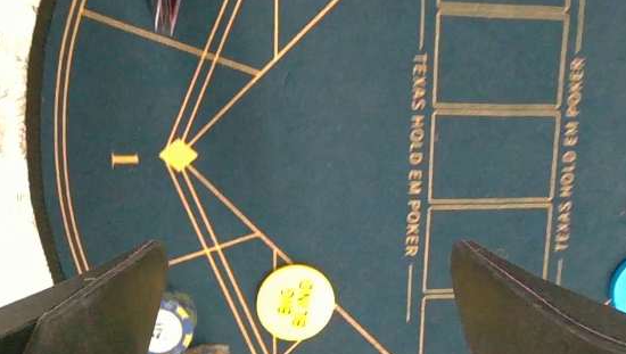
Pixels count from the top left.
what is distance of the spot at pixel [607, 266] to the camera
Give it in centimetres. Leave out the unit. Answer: 34.6
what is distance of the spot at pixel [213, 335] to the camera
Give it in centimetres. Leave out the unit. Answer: 32.1
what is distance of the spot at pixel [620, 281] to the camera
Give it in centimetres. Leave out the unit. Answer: 34.2
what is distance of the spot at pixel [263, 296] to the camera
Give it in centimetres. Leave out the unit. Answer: 31.6
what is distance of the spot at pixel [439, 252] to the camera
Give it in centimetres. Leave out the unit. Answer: 33.0
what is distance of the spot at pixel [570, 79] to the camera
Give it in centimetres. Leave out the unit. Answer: 32.4
